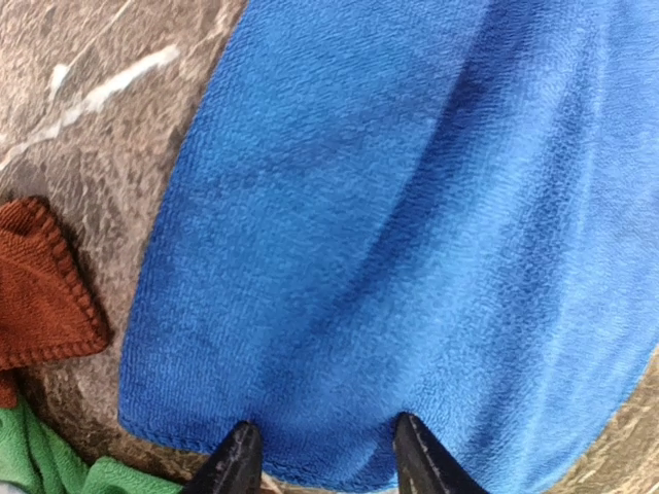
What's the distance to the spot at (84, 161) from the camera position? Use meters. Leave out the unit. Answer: 0.081
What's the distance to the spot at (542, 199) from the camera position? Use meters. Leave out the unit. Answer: 0.075
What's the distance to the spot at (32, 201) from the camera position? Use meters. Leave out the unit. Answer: 0.082
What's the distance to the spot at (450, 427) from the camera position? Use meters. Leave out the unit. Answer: 0.092
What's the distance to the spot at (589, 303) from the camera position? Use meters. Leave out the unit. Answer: 0.081
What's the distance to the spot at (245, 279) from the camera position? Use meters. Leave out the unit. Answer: 0.083
